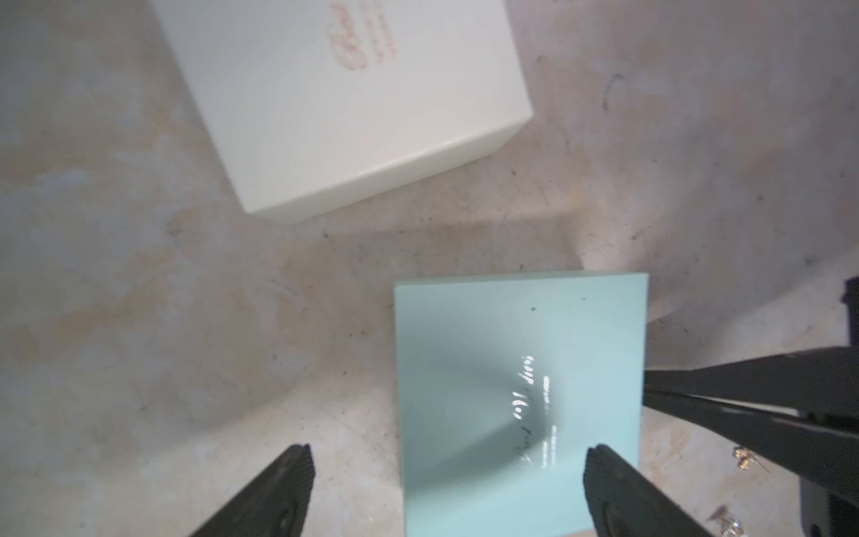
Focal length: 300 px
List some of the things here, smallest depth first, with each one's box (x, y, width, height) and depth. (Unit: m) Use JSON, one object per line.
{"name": "white box", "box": [152, 0, 380, 223], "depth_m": 0.082}
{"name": "light blue box", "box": [395, 271, 252, 266], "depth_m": 0.099}

